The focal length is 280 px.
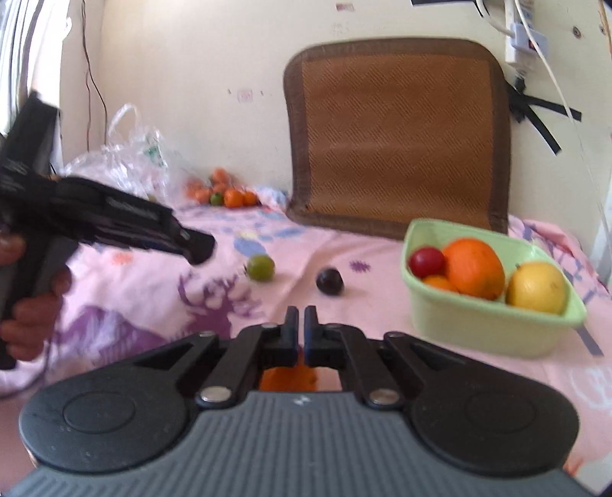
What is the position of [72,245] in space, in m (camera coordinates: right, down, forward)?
(-0.147, 0.000, 0.142)

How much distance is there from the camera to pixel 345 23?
0.38 metres

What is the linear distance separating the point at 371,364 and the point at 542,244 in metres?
0.47

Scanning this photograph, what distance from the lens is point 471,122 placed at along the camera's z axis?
14.20 inches

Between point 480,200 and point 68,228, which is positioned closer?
point 68,228

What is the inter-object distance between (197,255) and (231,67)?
47.4cm

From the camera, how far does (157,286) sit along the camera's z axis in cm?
26.2

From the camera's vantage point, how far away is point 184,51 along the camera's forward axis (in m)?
0.51

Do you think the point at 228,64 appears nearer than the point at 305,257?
No

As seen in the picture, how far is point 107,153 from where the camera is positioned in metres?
0.51

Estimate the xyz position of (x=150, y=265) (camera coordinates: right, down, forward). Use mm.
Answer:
(-172, 23, 299)

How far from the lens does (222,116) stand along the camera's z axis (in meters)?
0.54

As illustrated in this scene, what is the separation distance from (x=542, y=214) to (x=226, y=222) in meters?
0.56

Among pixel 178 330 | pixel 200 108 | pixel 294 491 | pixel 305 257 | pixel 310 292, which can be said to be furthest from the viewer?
pixel 200 108

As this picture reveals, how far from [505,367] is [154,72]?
842 mm

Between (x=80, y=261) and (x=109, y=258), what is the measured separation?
4.8cm

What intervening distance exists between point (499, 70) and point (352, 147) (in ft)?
0.98

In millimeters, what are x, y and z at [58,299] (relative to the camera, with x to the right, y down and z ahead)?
(-155, 35, 133)

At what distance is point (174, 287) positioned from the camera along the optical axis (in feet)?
0.86

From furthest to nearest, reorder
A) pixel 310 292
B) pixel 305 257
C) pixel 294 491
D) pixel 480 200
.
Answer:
pixel 480 200 → pixel 305 257 → pixel 310 292 → pixel 294 491

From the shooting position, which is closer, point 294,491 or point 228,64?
point 294,491

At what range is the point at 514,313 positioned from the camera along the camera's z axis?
5.76 inches

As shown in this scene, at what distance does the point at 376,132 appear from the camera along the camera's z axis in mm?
435
